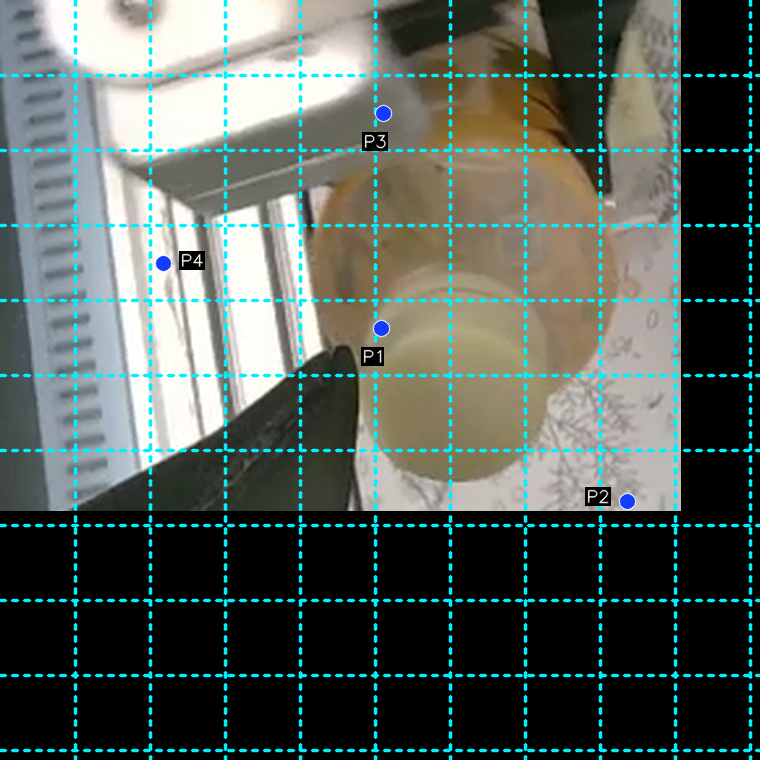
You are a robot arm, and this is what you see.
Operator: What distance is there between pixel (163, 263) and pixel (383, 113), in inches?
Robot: 14.4 inches
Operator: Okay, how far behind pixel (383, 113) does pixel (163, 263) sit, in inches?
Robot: 14.0 inches
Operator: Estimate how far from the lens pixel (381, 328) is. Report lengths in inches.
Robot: 6.6 inches
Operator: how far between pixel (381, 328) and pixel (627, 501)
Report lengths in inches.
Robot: 12.5 inches
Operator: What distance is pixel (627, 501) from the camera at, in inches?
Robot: 17.5 inches
